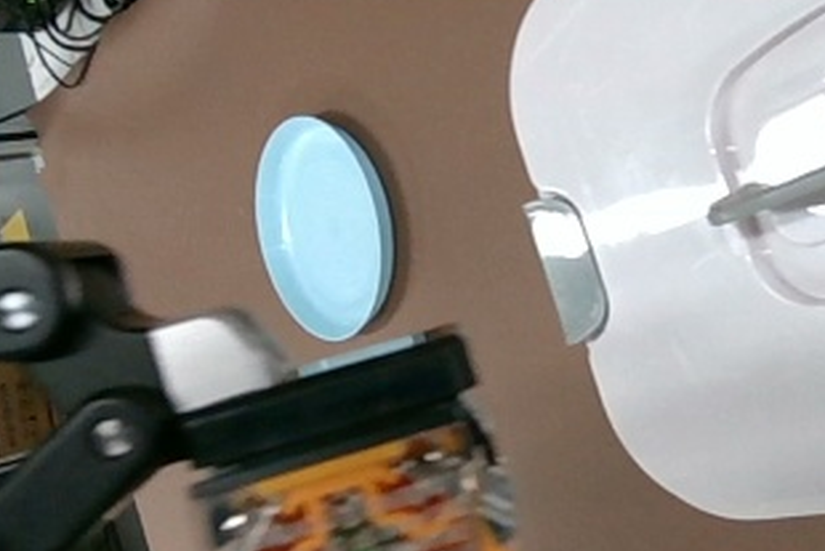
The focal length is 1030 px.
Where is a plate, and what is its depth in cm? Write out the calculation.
Location: (326, 219)
Edges: (324, 121), (324, 339)
Apparent size = 339 − 121 = 218 px
Physical size ≈ 18.1 cm
Depth = focal length × physical size ÷ apparent size = 1030 × 18.1 ÷ 218 = 85.5 cm
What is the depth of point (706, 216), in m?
0.387
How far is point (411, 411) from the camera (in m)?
0.136
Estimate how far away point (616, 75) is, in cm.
40.7
